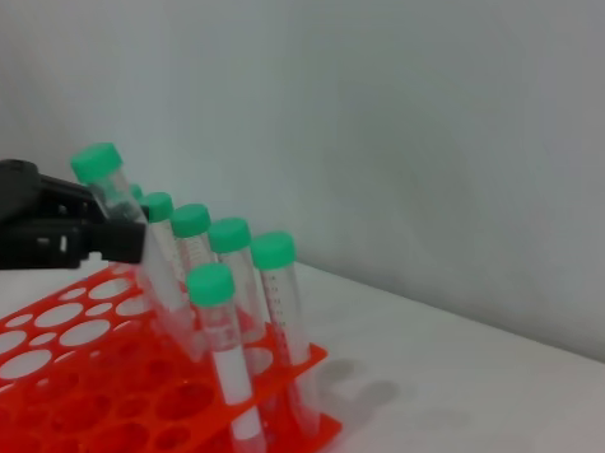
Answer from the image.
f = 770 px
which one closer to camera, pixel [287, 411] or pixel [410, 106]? Pixel [287, 411].
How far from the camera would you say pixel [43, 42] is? 76.6cm.
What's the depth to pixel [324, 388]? 46.1cm.
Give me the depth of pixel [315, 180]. 56.7cm.
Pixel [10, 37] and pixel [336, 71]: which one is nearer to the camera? Pixel [336, 71].
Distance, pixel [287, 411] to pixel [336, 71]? 22.4cm.
